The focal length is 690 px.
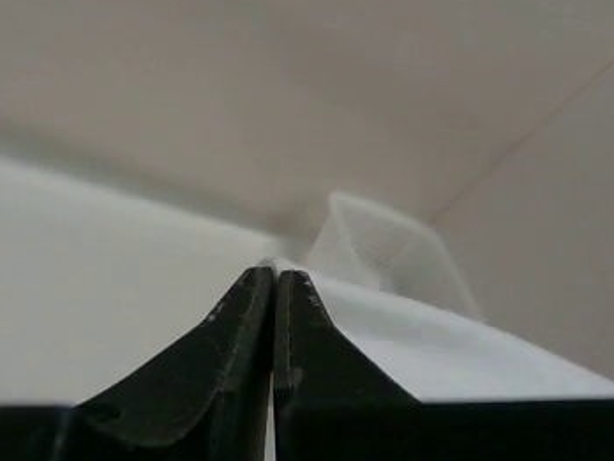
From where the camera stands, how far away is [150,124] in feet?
2.61

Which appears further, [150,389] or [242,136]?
[242,136]

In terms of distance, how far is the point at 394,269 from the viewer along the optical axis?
3.634 ft

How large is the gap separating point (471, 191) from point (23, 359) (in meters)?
0.71

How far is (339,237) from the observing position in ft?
3.02

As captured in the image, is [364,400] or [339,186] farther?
[339,186]

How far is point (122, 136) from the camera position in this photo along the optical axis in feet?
2.62

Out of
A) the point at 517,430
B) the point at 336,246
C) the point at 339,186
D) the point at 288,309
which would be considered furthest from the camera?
the point at 339,186

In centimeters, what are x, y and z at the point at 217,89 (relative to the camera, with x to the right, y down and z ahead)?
(-10.2, -16.2, 78.3)

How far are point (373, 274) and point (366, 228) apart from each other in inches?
3.70

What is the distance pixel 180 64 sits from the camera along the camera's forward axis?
74.1 cm

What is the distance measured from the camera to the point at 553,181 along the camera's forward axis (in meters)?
0.97

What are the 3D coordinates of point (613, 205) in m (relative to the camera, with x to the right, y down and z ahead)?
(0.397, -0.033, 0.894)

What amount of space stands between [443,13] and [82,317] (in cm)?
51.5

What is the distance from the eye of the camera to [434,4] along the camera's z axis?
2.525ft

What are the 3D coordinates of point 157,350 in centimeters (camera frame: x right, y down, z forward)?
(-15.2, 12.2, 70.4)

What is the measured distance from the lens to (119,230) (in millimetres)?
776

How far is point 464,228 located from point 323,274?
0.26m

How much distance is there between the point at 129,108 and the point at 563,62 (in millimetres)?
562

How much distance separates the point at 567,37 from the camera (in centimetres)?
86.9

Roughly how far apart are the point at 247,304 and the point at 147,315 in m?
0.63

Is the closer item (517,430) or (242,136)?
(517,430)

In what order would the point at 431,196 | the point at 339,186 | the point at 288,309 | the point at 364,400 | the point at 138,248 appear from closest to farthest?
the point at 364,400, the point at 288,309, the point at 138,248, the point at 339,186, the point at 431,196
